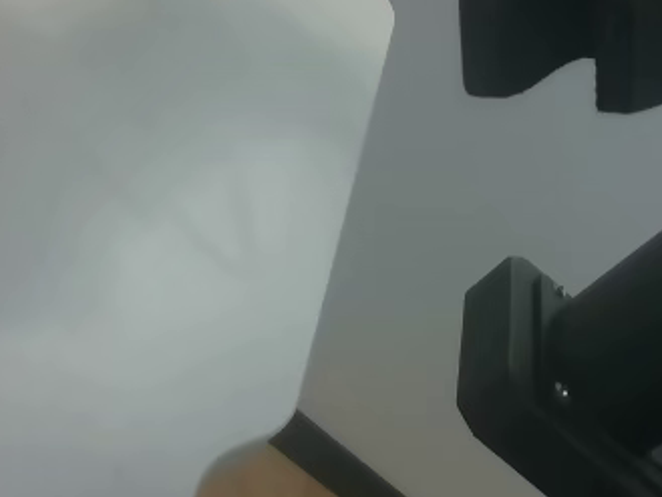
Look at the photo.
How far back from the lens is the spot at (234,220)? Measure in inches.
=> 17.2
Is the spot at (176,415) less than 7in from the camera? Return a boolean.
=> False
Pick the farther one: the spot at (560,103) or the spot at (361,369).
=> spot at (361,369)
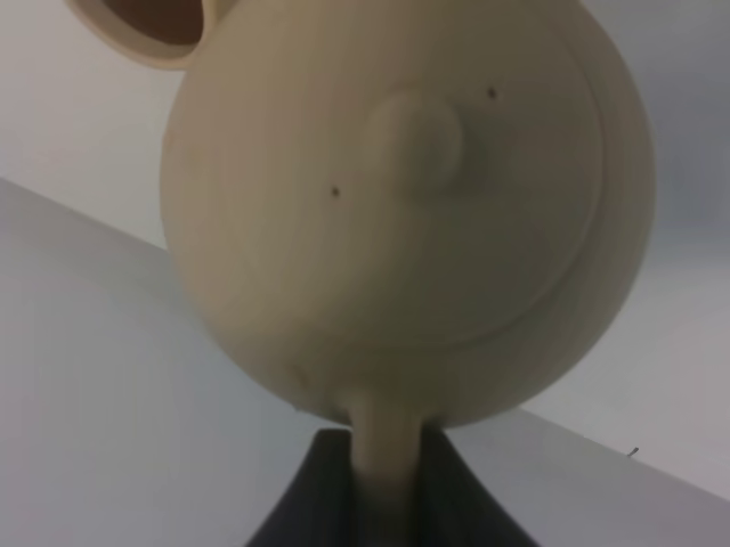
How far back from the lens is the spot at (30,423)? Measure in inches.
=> 12.9
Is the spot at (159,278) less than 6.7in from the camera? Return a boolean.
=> False
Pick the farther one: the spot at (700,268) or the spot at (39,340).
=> spot at (39,340)
